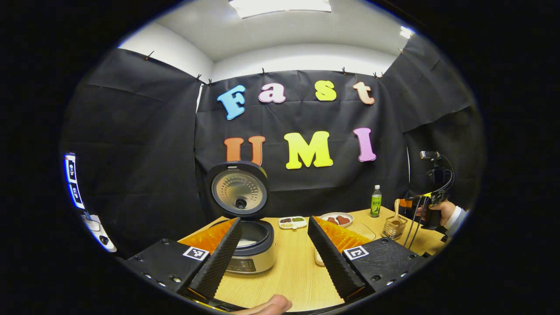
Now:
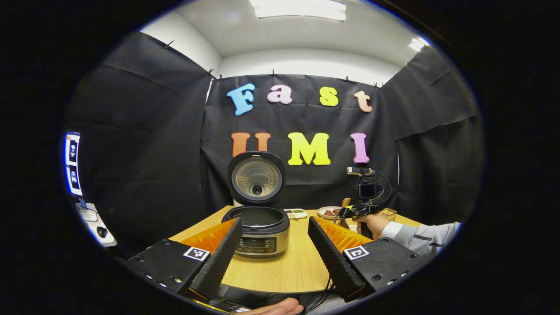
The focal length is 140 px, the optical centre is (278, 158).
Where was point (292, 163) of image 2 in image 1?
[290, 167]
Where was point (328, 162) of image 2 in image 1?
[330, 162]
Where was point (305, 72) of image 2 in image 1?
[298, 68]
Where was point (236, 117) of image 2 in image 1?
[228, 121]
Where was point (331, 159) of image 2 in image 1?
[334, 159]
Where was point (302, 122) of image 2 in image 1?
[298, 121]
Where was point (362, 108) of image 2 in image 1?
[364, 100]
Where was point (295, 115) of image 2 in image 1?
[290, 114]
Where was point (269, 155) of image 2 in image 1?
[247, 166]
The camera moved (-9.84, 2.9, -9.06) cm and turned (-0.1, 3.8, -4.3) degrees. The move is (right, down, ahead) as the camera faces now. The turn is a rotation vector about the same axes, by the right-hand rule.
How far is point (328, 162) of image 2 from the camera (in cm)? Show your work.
In image 1: (330, 162)
Lens distortion: small
With the camera's turn undone = (330, 162) rotated by (0.1, -3.8, 4.3) degrees = (319, 165)
Disparity in x = 319 − 328 = -9 px, too small to triangulate
Depth by eye ≈ 115.9 cm
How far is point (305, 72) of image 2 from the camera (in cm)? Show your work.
In image 1: (298, 68)
Lens distortion: too large to triangulate
Depth by eye ≈ 132.1 cm
